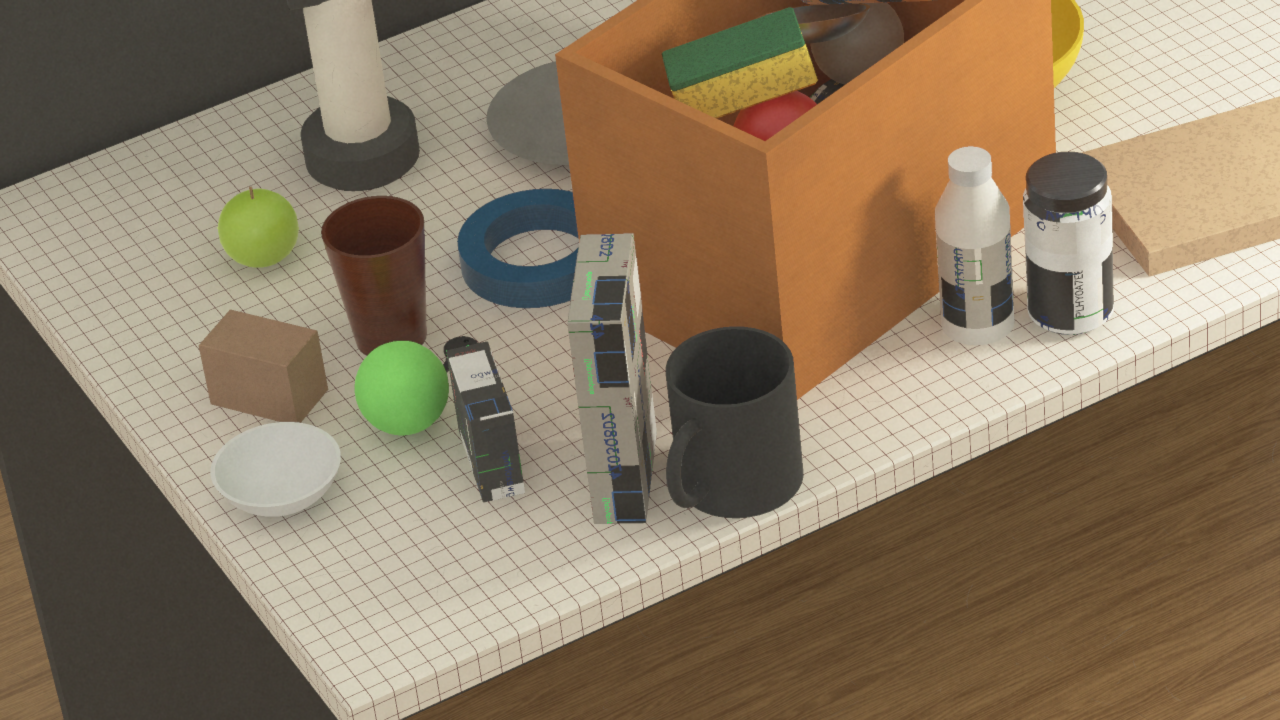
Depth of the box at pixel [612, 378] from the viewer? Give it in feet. 8.7 feet
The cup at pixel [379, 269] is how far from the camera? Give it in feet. 9.3 feet
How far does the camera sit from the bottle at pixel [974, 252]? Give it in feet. 9.1 feet
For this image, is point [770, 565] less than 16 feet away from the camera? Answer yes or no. yes
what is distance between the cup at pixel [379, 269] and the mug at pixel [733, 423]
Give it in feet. 1.0 feet
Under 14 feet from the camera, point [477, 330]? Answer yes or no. yes
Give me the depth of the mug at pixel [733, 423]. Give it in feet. 8.7 feet
